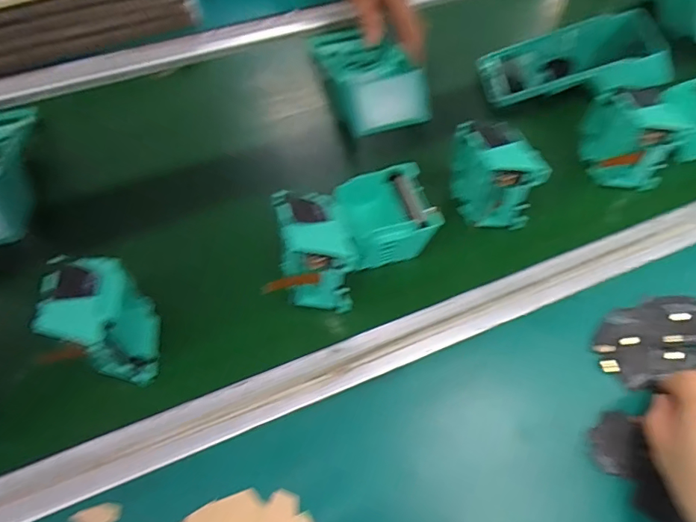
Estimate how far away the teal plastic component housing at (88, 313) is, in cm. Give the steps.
Endpoints: (108, 257), (108, 376)
Real size ≈ 8.4 cm
Size in pixels = 376 - 257 = 119 px
Focal length ≈ 450 px
Depth = focal length * real size / size in pixels = 450 * 8.4 / 119 = 31.8 cm
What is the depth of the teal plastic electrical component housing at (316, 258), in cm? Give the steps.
Endpoints: (311, 193), (311, 308)
Real size ≈ 9.0 cm
Size in pixels = 308 - 193 = 115 px
Depth = focal length * real size / size in pixels = 450 * 9.0 / 115 = 35.2 cm
